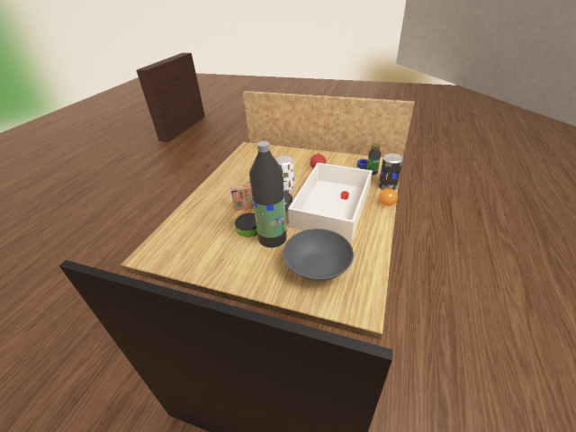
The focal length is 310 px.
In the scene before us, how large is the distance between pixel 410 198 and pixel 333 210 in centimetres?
160.1

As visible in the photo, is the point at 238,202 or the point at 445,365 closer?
the point at 238,202

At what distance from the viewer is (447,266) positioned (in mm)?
1861

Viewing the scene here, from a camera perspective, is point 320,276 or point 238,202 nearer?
point 320,276

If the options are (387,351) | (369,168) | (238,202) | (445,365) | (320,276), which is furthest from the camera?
(445,365)

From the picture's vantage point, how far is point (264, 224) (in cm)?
86.4

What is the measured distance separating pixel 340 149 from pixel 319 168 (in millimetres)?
348

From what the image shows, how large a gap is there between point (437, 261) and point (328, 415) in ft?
4.68

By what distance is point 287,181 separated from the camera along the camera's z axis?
1.10 metres

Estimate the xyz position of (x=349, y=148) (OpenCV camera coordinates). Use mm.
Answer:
(286, -311, 1435)

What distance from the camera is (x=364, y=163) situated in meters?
1.27

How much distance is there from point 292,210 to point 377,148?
1.472 ft

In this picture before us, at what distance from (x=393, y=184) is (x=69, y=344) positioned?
1.73 m

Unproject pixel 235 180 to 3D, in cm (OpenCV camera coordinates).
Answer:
(-20.8, -14.0, 122.2)

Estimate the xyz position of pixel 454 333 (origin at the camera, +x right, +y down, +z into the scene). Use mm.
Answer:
(823, 579, 1526)

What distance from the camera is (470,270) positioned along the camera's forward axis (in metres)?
1.83

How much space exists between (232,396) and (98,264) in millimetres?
1556

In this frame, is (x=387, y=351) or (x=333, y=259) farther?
(x=333, y=259)

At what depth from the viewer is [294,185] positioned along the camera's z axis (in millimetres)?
1173

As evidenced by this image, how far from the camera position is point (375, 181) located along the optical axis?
46.21 inches

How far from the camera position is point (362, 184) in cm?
113.2

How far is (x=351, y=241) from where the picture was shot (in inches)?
36.28

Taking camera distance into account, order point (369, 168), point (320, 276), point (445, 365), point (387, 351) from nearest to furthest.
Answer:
point (387, 351) → point (320, 276) → point (369, 168) → point (445, 365)
